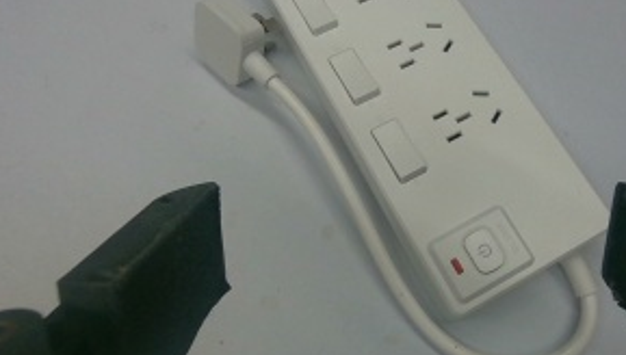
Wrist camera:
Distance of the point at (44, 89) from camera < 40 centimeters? Yes.
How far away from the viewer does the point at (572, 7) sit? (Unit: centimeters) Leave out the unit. 25.8
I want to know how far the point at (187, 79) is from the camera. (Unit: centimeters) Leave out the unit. 26.5
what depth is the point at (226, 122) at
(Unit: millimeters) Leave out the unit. 254
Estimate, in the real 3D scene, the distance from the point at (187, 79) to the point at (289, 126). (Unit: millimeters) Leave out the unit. 63
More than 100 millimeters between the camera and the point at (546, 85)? Yes.
